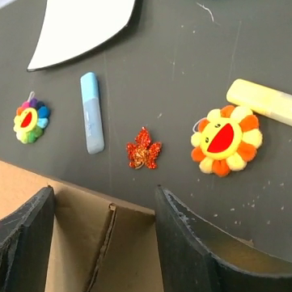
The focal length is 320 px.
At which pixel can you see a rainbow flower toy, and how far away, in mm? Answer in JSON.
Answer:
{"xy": [31, 121], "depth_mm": 475}

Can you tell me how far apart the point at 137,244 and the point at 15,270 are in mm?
74

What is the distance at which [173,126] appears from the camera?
34.6 cm

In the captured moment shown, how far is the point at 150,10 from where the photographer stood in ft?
1.41

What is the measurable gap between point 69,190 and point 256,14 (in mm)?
288

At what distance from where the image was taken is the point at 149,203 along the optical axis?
1.083 feet

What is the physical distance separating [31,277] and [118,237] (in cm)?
4.4

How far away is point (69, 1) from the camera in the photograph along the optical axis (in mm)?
530

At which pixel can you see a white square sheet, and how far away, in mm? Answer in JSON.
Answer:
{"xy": [90, 7], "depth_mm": 485}

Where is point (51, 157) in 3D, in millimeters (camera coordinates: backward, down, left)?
(-444, 16, 136)

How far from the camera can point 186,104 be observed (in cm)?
34.6

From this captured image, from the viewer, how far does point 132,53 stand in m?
0.42

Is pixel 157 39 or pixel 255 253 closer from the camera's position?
pixel 255 253

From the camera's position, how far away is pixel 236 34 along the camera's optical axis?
34.1 cm

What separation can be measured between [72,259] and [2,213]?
6.3 cm

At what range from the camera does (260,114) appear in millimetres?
296

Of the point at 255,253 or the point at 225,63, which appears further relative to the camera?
the point at 225,63

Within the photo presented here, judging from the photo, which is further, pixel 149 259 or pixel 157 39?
pixel 157 39

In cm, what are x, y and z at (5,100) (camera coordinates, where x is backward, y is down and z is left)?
(-57.8, -8.6, 26.7)
